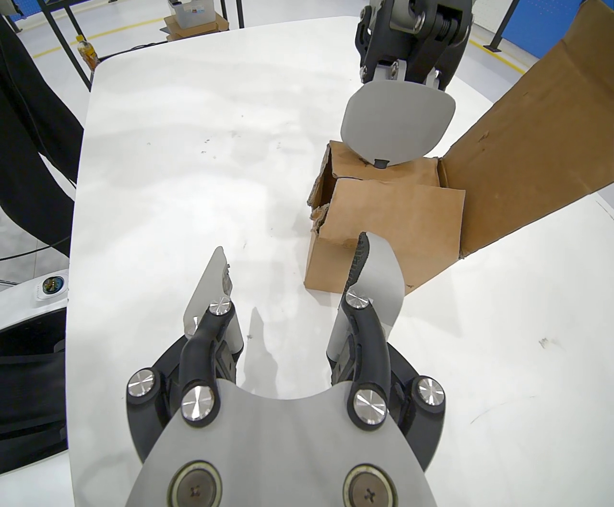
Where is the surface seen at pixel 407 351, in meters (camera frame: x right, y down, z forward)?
(0.090, 0.077, 0.171)

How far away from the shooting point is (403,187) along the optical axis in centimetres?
13.5

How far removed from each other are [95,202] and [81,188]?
3.3 cm

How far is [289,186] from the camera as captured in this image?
25.0 cm

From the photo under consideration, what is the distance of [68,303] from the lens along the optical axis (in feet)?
0.634

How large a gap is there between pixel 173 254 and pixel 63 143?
0.758 m

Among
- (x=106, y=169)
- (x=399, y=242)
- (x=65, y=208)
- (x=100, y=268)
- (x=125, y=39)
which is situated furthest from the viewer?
(x=125, y=39)

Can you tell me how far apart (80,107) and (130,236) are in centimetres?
194.0

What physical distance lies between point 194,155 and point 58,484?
0.626 metres

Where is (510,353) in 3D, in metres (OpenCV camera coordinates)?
(0.177, 0.081, 0.166)

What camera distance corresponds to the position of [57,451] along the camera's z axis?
0.410 m

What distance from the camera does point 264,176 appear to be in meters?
0.257

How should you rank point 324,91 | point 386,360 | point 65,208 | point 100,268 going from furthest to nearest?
point 65,208 > point 324,91 > point 100,268 > point 386,360

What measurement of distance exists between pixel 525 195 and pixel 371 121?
0.288 feet

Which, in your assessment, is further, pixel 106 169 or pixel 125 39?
pixel 125 39

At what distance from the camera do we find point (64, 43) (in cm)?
75.8

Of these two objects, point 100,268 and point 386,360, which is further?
point 100,268

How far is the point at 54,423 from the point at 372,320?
0.780 metres

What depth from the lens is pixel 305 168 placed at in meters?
0.261

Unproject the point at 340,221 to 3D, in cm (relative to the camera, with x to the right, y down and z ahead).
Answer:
(2.9, -1.7, 13.4)

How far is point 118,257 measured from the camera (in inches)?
8.41

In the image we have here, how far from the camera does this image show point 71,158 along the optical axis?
679 mm
